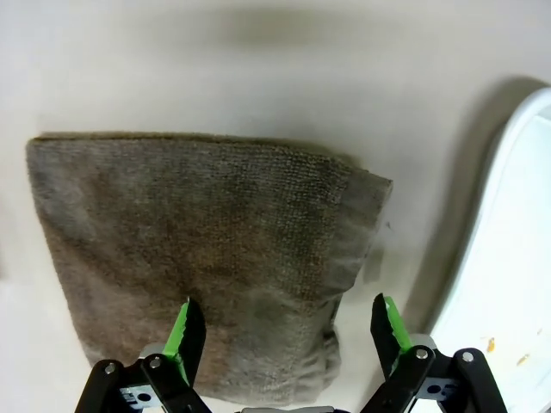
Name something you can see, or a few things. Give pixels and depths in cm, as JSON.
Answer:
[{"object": "table", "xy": [259, 70], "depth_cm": 11.6}, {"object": "folded brown cloth", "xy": [207, 249], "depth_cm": 13.6}, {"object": "pale tray", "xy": [508, 259], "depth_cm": 15.6}]

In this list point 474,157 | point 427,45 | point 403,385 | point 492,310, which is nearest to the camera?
point 403,385

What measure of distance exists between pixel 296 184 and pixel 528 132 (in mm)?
128

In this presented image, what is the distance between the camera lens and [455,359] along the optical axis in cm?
8.7

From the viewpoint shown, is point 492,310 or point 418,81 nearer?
point 418,81

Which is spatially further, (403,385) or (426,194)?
(426,194)

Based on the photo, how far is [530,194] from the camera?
0.14m

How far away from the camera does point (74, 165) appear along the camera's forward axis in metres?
0.12

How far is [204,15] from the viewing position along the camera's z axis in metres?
0.11

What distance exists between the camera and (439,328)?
0.14 metres

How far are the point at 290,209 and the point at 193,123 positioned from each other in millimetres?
53

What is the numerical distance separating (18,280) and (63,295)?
40mm

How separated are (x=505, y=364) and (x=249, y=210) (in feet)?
0.90

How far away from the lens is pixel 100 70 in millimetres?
112

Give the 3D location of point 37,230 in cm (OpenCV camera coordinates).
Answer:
(-13.5, 1.0, 14.2)

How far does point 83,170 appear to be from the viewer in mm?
121

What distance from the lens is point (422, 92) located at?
0.12m

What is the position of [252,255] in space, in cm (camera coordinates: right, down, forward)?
(-1.0, 1.9, 13.4)
